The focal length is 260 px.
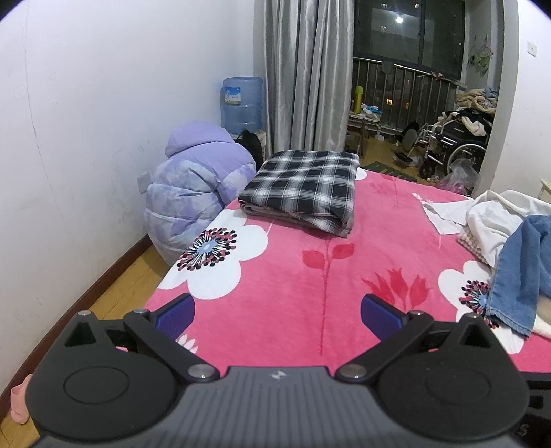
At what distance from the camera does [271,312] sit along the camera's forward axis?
0.39 metres

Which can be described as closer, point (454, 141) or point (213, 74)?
point (213, 74)

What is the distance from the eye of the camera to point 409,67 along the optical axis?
235.7 cm

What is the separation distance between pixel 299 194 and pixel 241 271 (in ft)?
0.69

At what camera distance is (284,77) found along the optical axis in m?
1.45

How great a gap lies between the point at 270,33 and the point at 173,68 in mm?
749

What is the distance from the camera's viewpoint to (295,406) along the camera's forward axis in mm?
49

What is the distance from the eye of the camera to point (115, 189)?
3.350 ft

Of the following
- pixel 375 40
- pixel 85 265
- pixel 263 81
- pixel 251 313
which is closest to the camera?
pixel 251 313

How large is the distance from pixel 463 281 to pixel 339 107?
4.517ft

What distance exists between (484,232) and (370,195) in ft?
1.05

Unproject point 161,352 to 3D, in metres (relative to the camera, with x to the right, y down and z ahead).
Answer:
(-0.036, 0.035, 0.067)

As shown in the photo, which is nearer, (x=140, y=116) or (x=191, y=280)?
(x=191, y=280)

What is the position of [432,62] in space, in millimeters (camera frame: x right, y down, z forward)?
(1905, -2153, 2210)

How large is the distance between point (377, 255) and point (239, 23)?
1740 millimetres

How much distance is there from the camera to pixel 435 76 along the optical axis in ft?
7.45

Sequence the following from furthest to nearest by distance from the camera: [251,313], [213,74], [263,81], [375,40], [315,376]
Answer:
1. [375,40]
2. [263,81]
3. [213,74]
4. [251,313]
5. [315,376]

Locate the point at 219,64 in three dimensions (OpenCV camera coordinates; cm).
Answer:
(-37.0, -107.6, 131.4)

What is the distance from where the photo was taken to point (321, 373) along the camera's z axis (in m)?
0.06

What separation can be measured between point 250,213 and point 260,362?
1.166ft

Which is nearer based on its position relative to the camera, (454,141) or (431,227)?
(431,227)

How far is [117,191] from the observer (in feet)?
3.41

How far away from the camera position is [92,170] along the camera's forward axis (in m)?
0.88
